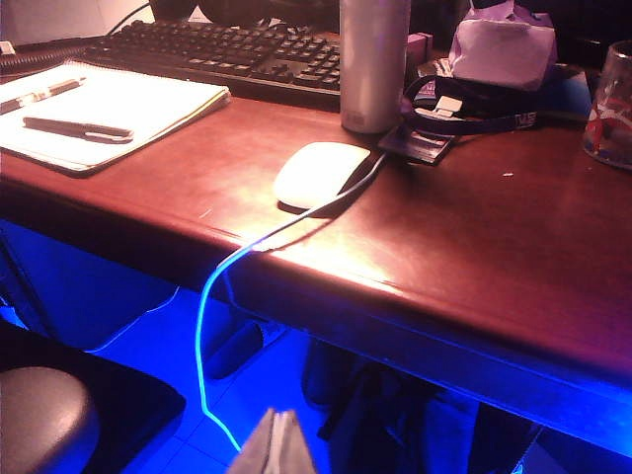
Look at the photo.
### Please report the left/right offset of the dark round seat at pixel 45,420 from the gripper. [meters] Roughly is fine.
Left 0.18 m.

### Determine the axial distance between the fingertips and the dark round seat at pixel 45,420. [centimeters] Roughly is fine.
Approx. 14 cm.

